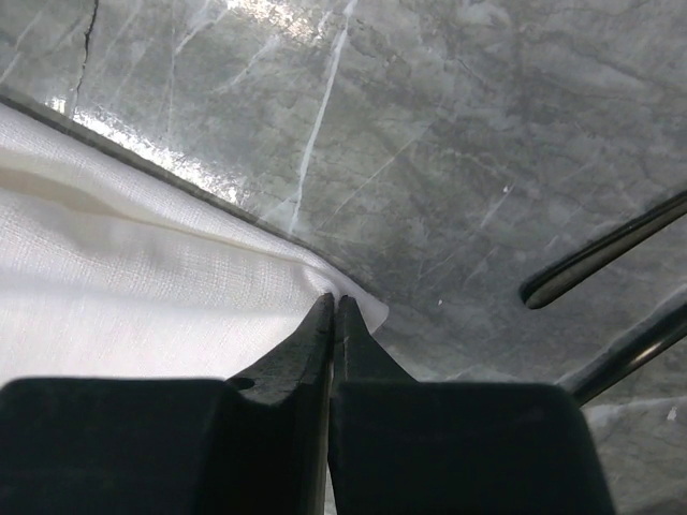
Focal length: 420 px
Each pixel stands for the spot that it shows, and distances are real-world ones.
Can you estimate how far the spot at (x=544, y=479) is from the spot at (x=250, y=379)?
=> About 0.059 metres
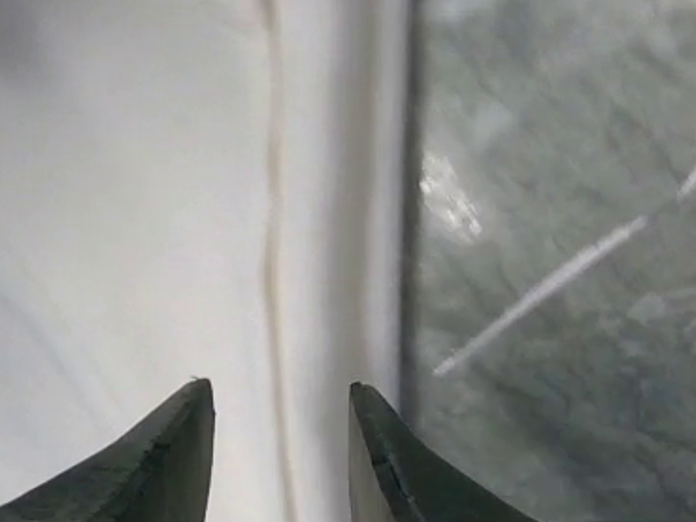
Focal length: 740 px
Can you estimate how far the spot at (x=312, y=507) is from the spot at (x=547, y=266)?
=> About 0.093 metres
